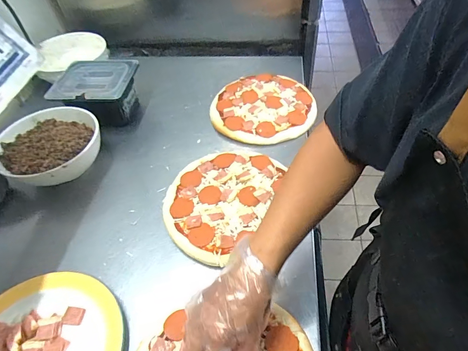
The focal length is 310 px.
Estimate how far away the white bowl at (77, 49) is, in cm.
82.7
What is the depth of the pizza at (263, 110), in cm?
75.0
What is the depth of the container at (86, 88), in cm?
74.7
